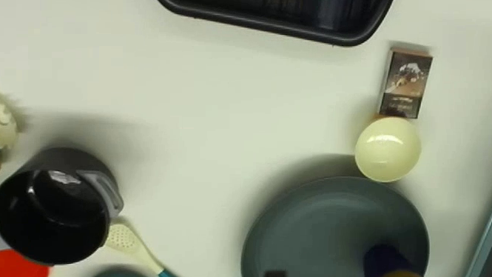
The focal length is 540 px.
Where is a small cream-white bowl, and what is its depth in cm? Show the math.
Pixel: (388, 149)
Edge pixels: (354, 149), (420, 149)
Size in the image = 420 - 354 = 66 px
Physical size ≈ 8.2 cm
Distance from the camera = focal length · physical size / size in the image = 540 · 8.2 / 66 = 67.1 cm
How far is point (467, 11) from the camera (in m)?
0.616
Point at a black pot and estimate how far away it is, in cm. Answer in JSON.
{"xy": [55, 209], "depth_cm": 64.3}
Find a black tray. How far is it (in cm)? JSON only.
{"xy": [264, 21], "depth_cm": 56.5}
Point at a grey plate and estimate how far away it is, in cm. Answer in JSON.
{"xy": [317, 247], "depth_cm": 73.0}
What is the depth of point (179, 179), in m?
0.660
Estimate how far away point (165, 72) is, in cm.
59.8
